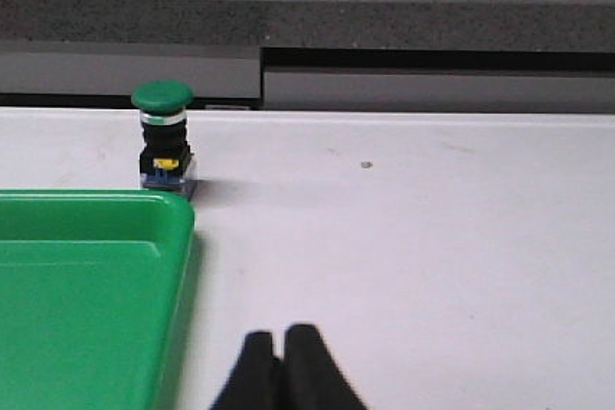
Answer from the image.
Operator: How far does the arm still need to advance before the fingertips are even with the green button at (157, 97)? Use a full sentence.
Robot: In the gripper's forward direction, the gap from the tips to the green button at (157, 97) measures 0.33 m.
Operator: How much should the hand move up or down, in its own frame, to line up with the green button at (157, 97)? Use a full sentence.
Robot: The gripper's vertical error to the green button at (157, 97), expressed in its own frame, is 0.03 m down.
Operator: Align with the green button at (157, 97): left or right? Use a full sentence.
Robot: Relative to my fingers, the green button at (157, 97) is on my left.
